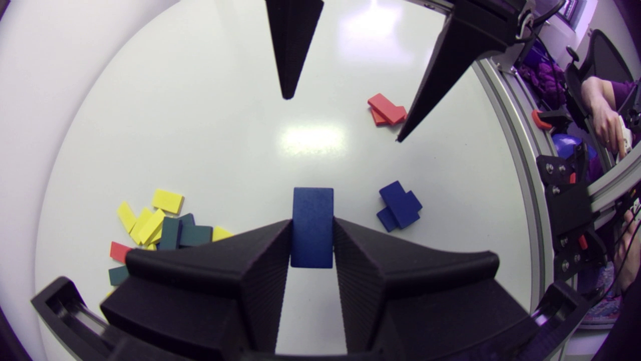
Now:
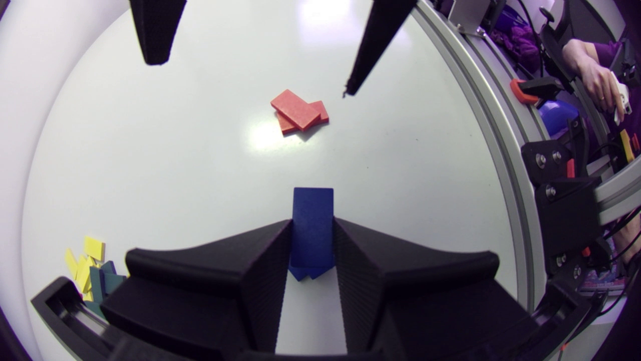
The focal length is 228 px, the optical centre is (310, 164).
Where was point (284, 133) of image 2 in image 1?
[376, 125]
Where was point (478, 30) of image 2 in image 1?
[512, 69]
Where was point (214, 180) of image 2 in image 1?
[318, 152]
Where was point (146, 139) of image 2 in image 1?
[242, 110]
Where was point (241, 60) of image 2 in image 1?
[332, 63]
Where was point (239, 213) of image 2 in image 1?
[341, 179]
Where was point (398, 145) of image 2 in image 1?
[453, 147]
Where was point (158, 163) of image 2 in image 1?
[259, 132]
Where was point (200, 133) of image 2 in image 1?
[302, 114]
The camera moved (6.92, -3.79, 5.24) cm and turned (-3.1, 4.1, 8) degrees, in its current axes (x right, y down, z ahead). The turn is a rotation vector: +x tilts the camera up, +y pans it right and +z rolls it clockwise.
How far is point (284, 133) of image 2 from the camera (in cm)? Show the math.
Same point in image 1: (376, 125)
Lens distortion: small
Corrected for the turn = (376, 125) rotated by (3.1, -4.1, -8) degrees = (353, 105)
Shift in x = 353 - 284 = 69 px
Pixels from centre = 353 - 310 = 43 px
Depth = (focal length * move right - pixels from centre * move ahead) / shift = (228 * 6.92 - 43 * 5.24) / 69 = (1577.76 - 225.32) / 69 = 1352.44 / 69 = 19.6 cm
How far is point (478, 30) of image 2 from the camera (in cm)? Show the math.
Same point in image 1: (512, 69)
Lens distortion: too large to triangulate
Depth by eye: about 19.7 cm
